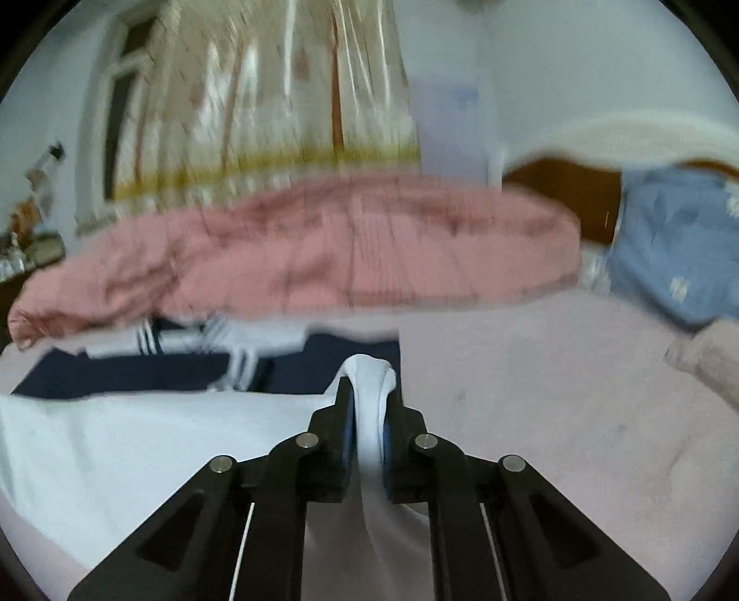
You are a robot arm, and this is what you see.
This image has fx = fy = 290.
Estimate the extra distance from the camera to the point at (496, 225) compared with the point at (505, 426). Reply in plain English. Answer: How much farther the point at (496, 225) is than the point at (505, 426) from the camera: 39.1 centimetres.
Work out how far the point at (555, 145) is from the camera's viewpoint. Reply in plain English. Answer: The estimated depth of the point at (555, 145) from the camera is 76.4 centimetres.
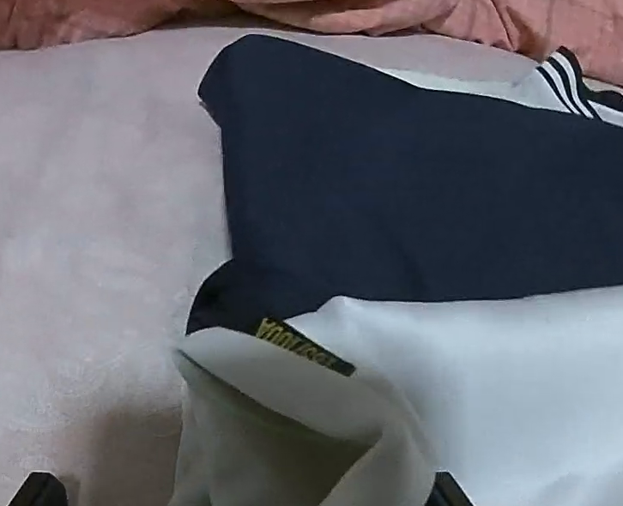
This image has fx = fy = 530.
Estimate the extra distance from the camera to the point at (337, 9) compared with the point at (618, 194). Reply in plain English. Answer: How much farther the point at (337, 9) is than the point at (618, 194) from the camera: 19.2 centimetres.
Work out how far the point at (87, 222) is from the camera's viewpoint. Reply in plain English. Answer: The estimated depth of the point at (87, 222) from the camera is 18.8 centimetres.
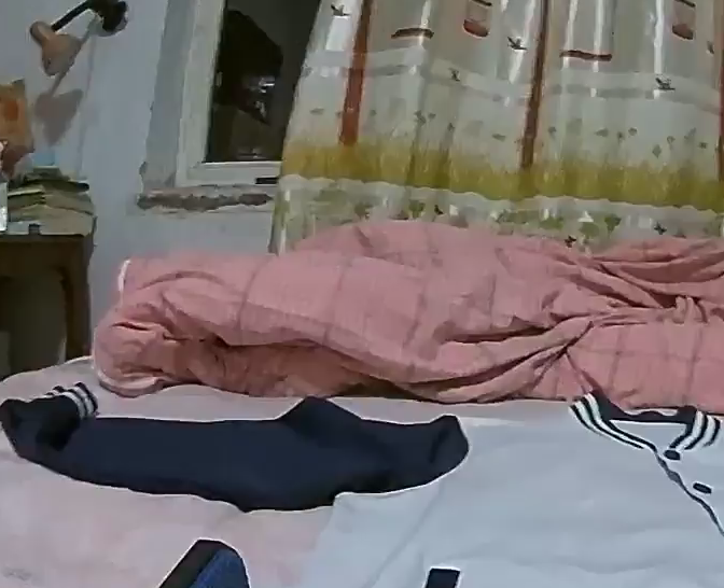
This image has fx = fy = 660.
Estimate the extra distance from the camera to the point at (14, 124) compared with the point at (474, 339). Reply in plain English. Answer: How much farther the point at (14, 124) is than the point at (474, 339) from the camera: 73.1 centimetres.
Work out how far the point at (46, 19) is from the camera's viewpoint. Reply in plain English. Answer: The estimated depth of the point at (46, 19) from the camera is 173.7 centimetres.
